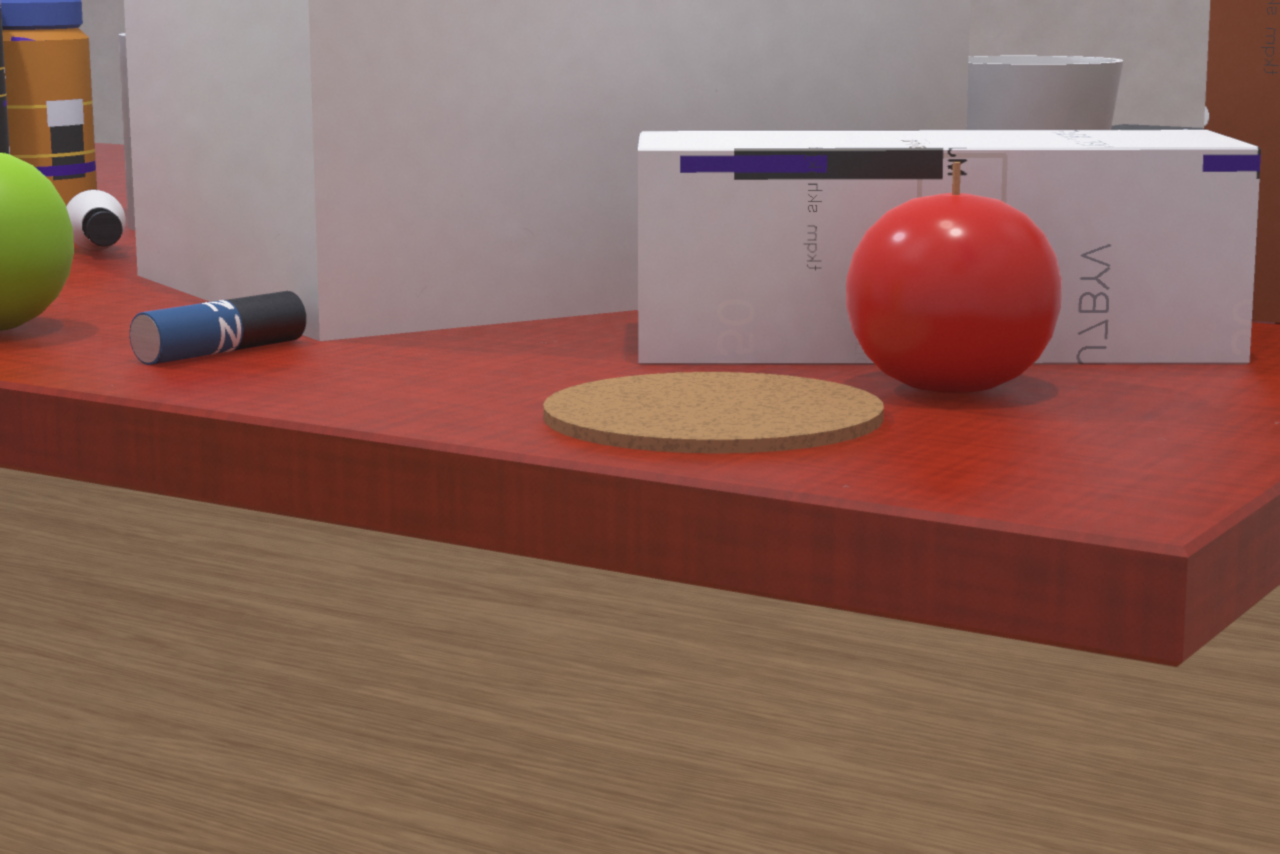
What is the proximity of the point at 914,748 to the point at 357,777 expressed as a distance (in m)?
0.73

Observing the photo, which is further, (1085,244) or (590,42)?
(590,42)

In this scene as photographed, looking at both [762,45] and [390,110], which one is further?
[762,45]

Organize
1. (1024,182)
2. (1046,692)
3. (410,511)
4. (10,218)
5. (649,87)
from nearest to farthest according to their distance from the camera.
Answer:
(410,511) < (1024,182) < (10,218) < (649,87) < (1046,692)

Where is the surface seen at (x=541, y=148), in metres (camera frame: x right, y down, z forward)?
(-0.037, -0.106, 0.845)

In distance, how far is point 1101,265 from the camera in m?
0.75

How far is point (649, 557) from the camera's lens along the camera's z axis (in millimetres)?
609

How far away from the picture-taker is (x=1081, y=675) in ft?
10.59

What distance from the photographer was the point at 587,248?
86.3cm

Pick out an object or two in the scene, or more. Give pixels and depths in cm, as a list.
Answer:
- box (812, 197): 74.9 cm
- battery (217, 327): 77.5 cm

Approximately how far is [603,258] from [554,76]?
74mm

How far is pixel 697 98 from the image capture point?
0.88 m

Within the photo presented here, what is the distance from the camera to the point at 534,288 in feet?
2.80

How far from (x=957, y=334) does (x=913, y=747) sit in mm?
2317

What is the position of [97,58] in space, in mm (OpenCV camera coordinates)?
(-1110, -754, 4558)

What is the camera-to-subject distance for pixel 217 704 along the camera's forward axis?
311.4cm

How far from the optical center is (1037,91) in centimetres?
97.3

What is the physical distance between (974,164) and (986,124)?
248 mm
